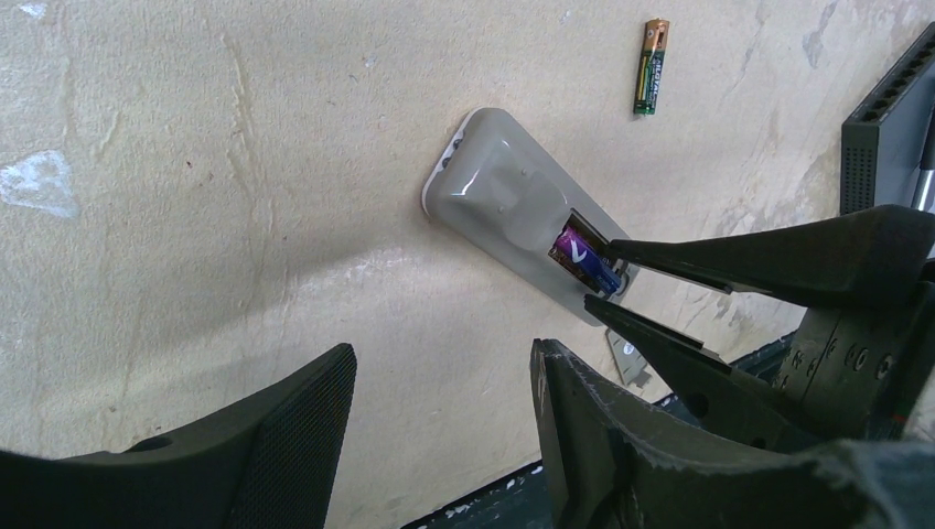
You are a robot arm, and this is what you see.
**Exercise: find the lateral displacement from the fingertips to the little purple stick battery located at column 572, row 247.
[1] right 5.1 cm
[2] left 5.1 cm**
1

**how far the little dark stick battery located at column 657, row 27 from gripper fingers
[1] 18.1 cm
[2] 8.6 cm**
1

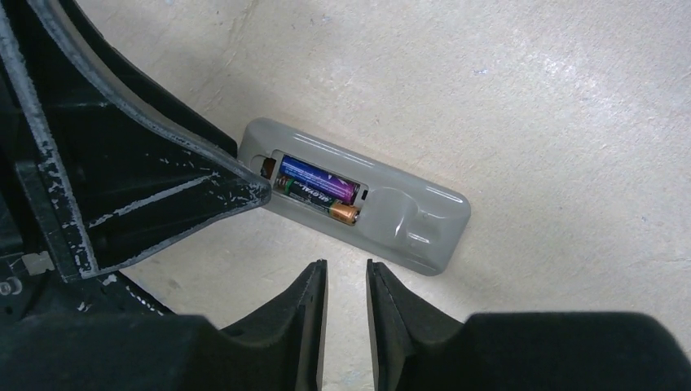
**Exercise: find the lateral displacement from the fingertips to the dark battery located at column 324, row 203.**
Left 1.3 cm.

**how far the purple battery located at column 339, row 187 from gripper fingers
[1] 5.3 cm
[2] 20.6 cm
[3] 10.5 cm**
1

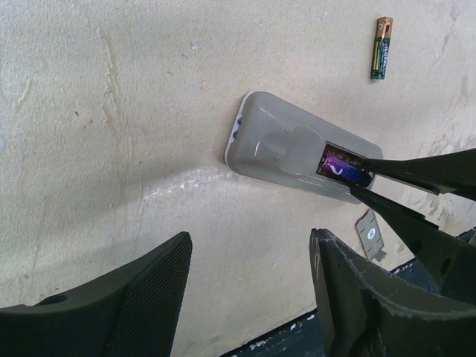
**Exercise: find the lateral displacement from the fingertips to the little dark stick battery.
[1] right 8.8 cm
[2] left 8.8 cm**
1

